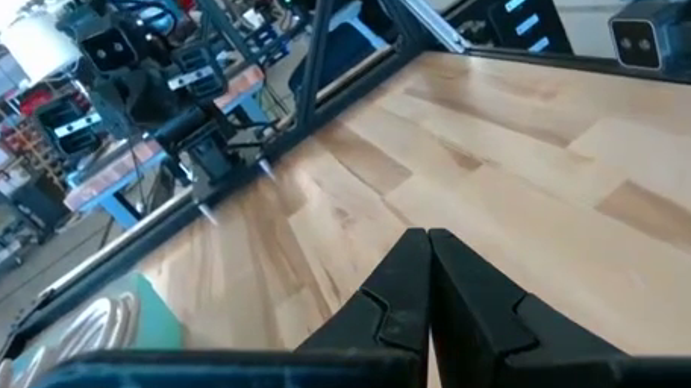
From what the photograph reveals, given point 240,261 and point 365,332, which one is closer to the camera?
point 365,332

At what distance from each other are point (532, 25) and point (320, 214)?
0.537 m

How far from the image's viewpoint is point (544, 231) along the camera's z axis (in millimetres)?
321

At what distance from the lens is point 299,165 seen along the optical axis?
69.0cm

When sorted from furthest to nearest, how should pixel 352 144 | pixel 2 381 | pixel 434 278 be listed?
1. pixel 352 144
2. pixel 2 381
3. pixel 434 278

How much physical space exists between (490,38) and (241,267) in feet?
1.809

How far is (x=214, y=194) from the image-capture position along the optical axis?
2.420 feet

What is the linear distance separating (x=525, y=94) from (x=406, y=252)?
435mm

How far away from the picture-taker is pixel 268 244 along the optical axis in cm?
54.7

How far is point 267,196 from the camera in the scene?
0.669m

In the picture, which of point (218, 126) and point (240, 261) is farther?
point (218, 126)

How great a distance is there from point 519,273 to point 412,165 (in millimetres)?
213

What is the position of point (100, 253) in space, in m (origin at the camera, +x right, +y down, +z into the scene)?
(-0.396, 0.096, 0.833)

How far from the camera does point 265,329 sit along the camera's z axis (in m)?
0.424

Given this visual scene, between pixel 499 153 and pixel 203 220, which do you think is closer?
pixel 499 153

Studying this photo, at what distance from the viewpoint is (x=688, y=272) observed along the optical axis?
0.781 feet

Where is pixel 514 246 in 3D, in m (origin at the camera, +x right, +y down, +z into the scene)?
(0.115, 0.036, 0.326)

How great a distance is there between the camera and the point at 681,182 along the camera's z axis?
283 millimetres

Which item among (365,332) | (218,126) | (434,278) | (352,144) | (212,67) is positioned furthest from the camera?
(218,126)

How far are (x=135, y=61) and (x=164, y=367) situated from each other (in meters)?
0.568

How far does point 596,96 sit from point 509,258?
0.187 meters

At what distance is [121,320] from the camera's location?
0.395 meters

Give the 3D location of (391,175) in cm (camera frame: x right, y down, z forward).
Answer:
(4.9, -2.0, 51.1)
